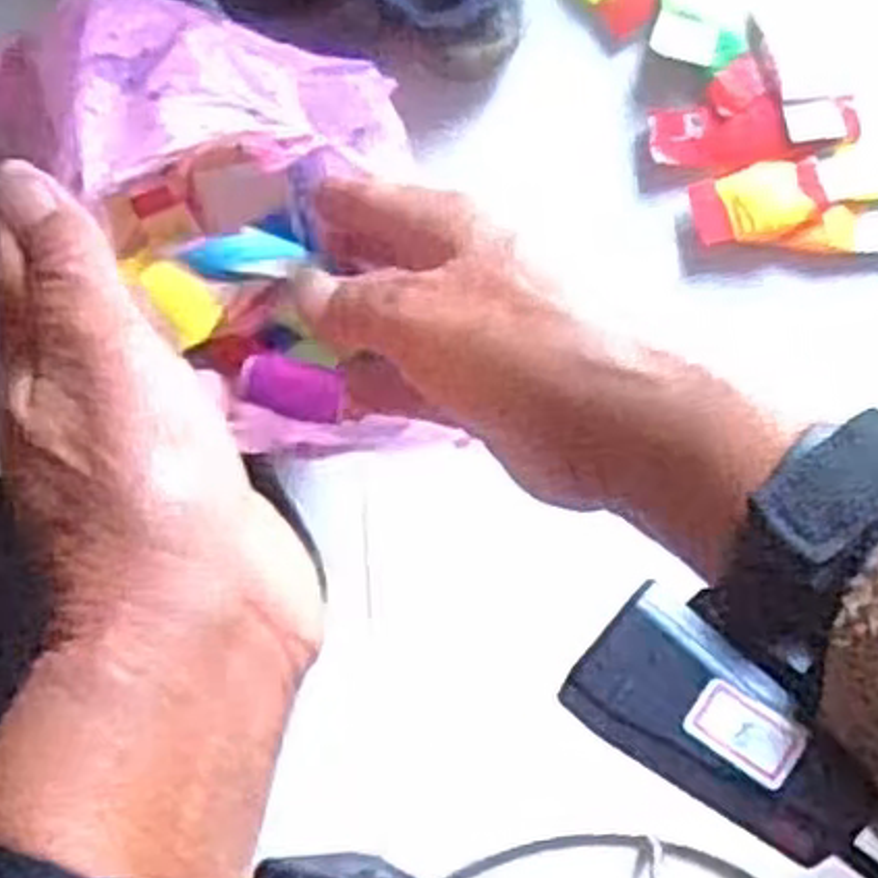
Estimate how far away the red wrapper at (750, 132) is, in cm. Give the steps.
Opposite edges: (641, 148), (860, 129)
True span ≈ 11.0 cm
Apparent span = √((860 - 641)² + (148 - 129)²) = 220 px
Focal length ≈ 1310 px
Depth = focal length · true span / apparent span = 1310 · 11.0 / 220 = 65.5 cm
